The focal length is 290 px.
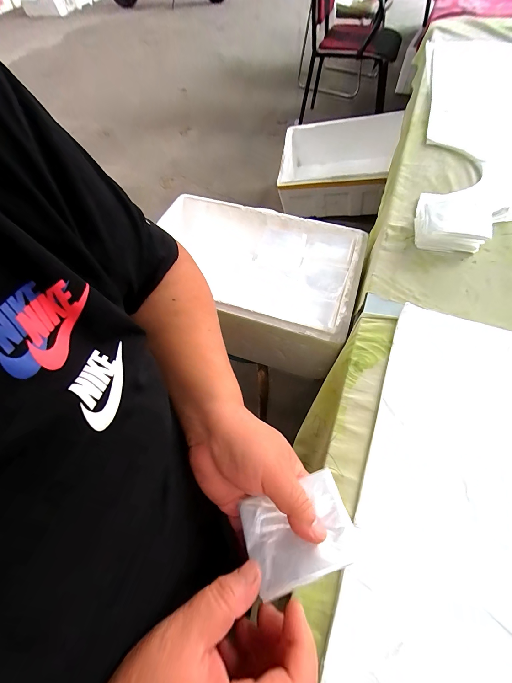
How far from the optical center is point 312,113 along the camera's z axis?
212.5 cm

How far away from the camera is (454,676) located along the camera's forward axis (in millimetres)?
210

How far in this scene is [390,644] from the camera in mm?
220

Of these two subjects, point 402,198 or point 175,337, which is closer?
point 175,337

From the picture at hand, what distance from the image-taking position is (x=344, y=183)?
3.975 feet

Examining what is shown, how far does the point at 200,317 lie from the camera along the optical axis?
298mm

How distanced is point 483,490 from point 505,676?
12.5 centimetres

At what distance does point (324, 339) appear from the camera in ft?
1.431

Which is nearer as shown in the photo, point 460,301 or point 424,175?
point 460,301

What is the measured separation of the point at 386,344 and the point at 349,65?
2.505 m

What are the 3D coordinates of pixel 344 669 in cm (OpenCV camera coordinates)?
(6.7, 24.6, 21.4)

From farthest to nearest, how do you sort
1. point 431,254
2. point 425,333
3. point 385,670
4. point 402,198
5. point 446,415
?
point 402,198 → point 431,254 → point 425,333 → point 446,415 → point 385,670

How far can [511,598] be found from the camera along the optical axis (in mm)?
231

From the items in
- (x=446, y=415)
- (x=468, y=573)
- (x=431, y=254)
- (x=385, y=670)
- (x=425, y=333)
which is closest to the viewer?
(x=385, y=670)

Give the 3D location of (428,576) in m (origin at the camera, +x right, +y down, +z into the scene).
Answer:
(0.146, 0.200, 0.242)

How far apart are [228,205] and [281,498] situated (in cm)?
56.3

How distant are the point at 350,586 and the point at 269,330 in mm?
323

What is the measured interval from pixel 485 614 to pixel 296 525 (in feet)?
0.574

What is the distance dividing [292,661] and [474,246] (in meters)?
0.502

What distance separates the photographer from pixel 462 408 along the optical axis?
1.007 ft

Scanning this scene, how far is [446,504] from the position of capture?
26.6cm

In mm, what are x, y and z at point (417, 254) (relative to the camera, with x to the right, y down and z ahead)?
(247, -133, 437)

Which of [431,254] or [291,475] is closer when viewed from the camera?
[291,475]
